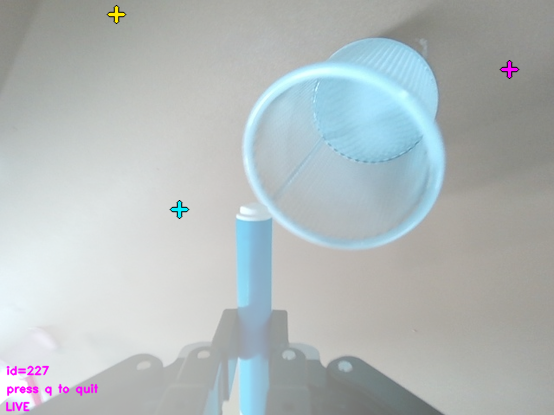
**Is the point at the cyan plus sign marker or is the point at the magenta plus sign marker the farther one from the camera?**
the point at the cyan plus sign marker

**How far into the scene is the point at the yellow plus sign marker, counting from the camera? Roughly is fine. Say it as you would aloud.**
twenty-six centimetres

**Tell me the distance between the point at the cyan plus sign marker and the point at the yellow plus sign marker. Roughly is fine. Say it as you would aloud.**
eighteen centimetres

